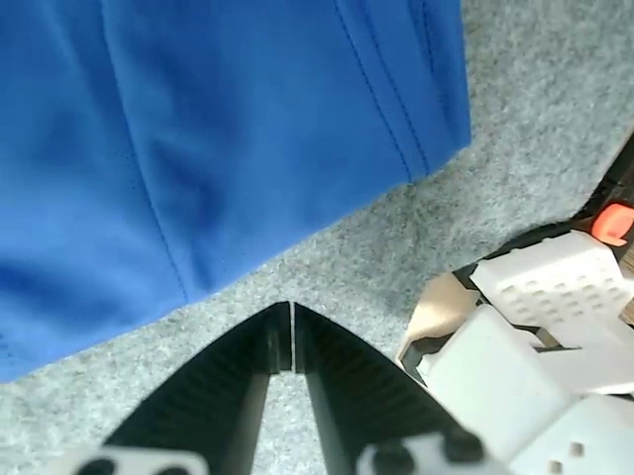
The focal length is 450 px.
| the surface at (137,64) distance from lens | 11.9 centimetres |
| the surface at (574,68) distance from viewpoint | 15.8 centimetres |
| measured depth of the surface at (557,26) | 14.8 centimetres |
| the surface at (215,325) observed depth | 17.6 centimetres |
